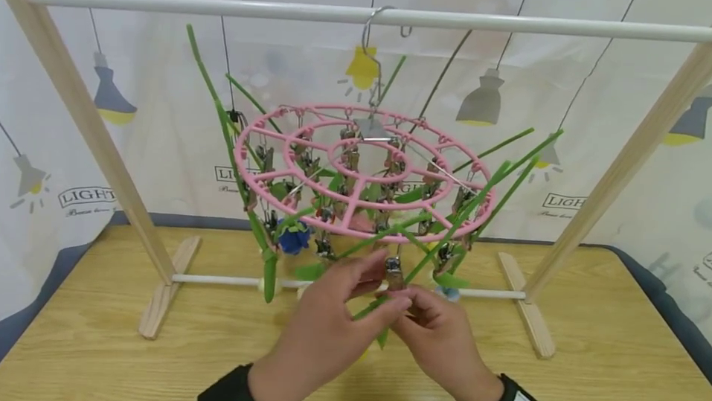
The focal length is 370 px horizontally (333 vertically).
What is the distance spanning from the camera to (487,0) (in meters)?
0.497

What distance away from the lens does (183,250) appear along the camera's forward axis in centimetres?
65.5

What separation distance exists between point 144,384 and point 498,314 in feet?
1.742

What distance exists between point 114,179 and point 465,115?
1.641 ft

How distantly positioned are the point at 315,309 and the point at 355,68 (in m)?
0.398

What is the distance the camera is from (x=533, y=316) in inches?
22.87

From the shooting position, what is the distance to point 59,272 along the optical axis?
0.593 m

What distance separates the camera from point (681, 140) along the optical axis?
627mm

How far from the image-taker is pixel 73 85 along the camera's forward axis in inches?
14.33

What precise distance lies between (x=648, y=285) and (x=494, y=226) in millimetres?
282

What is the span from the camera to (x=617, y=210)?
2.336 ft

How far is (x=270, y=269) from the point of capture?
1.417 ft

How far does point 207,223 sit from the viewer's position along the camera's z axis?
68.7 centimetres

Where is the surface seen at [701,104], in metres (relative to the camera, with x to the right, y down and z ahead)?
(0.483, -0.148, 0.546)

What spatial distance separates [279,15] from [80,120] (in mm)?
239

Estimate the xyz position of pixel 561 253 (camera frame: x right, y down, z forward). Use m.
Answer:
(0.289, 0.083, 0.526)

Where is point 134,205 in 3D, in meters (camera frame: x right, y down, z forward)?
(-0.287, 0.007, 0.480)

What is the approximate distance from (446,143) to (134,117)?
1.458 ft
